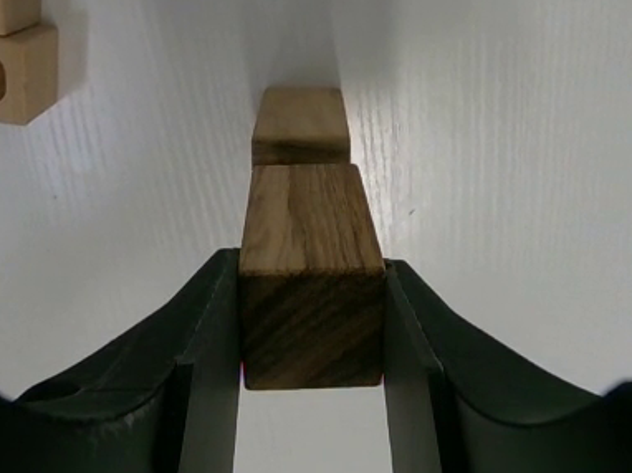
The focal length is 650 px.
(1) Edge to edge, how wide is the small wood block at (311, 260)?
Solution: The small wood block at (311, 260): about 0.028 m.
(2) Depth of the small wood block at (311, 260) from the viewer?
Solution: 0.131 m, roughly.
